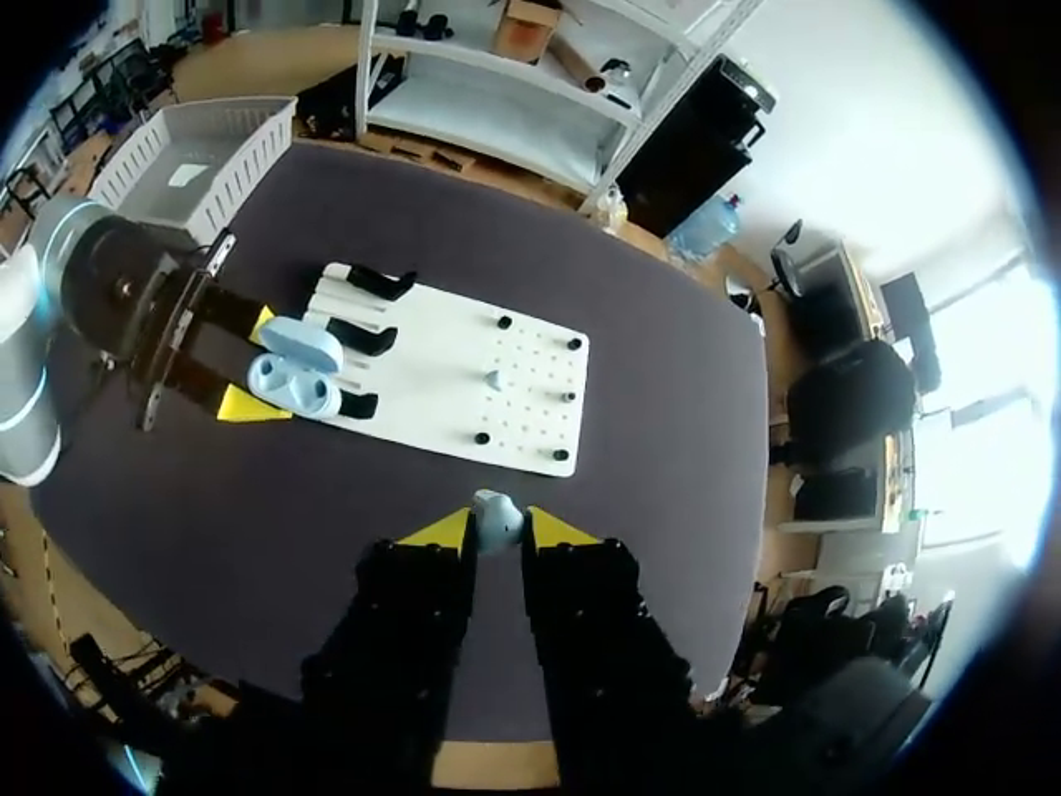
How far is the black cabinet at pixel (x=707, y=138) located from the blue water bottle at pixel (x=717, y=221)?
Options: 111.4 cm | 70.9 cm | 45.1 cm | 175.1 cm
45.1 cm
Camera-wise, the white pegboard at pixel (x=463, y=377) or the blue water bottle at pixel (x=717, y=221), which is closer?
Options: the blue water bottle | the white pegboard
the white pegboard
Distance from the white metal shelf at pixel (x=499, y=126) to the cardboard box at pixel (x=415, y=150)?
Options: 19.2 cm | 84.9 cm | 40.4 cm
40.4 cm
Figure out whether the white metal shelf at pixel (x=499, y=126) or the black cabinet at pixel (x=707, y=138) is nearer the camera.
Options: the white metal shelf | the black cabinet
the black cabinet
